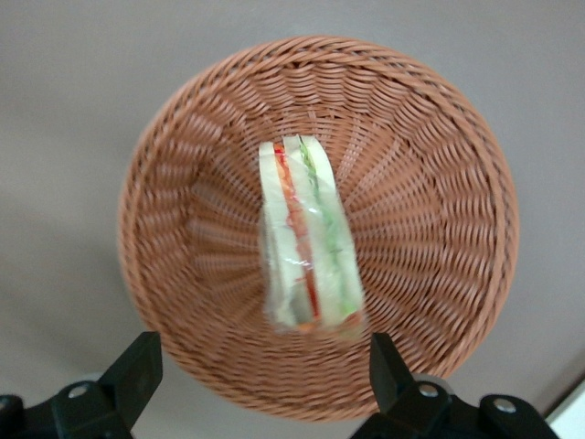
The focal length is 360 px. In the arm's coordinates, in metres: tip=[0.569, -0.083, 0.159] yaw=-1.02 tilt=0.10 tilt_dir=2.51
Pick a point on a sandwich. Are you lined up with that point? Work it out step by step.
Sandwich: pixel (309, 249)
Going straight down, the gripper lands at: (279, 303)
Error right in the image ≈ 0.016 m
Error up in the image ≈ 0.028 m
Image right, in the arm's axes = (cos(yaw), sin(yaw)) = (cos(-1.02), sin(-1.02)) = (0.523, -0.852)
Image up, in the arm's axes = (-sin(yaw), cos(yaw)) = (0.852, 0.523)
Move = error right × image right + error up × image up = 0.016 × (0.523, -0.852) + 0.028 × (0.852, 0.523) = (0.032, 0.001) m
New position = tip + move = (0.569, -0.083) + (0.032, 0.001) = (0.601, -0.082) m
Distance to move = √(0.032² + 0.001²) = 0.032 m
Lined up (within 0.02 m)? 0.032 ≥ 0.02, so no
